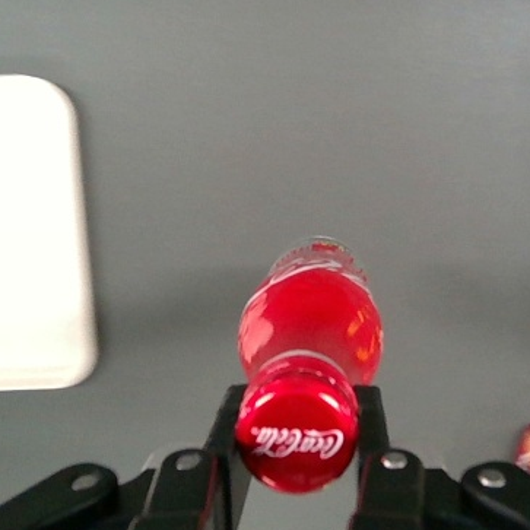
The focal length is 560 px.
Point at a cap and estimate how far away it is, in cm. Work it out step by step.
Pixel: (298, 419)
Endpoints: (281, 491), (316, 358)
Apparent size = √((316 - 281)² + (491 - 358)²) = 138 px
Real size ≈ 3.0 cm
Distance = focal length × real size / apparent size = 560 × 3.0 / 138 = 12.2 cm
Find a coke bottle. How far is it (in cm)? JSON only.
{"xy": [311, 336], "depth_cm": 16.4}
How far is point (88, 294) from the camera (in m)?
0.48
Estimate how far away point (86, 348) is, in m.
0.49
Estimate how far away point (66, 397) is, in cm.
49.4
